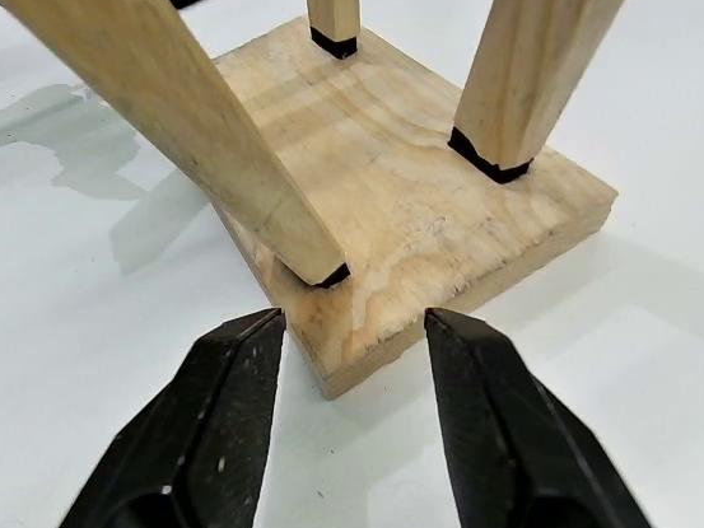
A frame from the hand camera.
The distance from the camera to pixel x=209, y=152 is 0.09m.
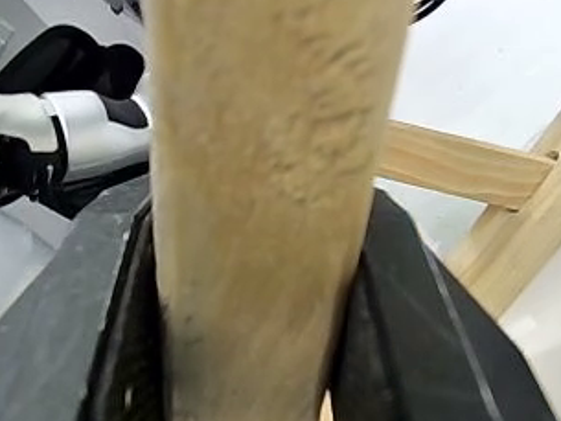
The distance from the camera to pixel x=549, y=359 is 0.28m.
